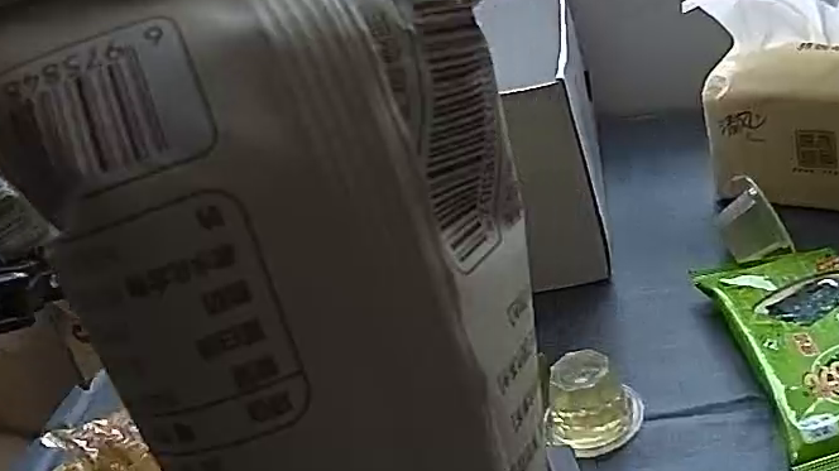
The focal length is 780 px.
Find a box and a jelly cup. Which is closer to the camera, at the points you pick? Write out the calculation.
Box: pixel (549, 144), depth ≈ 37.5 cm
Jelly cup: pixel (593, 403), depth ≈ 32.4 cm
Depths: 32.4 < 37.5
Closer to the camera: jelly cup
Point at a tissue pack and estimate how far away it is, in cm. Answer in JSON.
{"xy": [826, 119], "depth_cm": 36.4}
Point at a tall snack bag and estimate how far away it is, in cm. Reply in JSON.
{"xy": [308, 346], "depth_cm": 6.1}
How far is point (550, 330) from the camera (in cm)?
40.3
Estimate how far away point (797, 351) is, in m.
0.306
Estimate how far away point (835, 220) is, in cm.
39.1
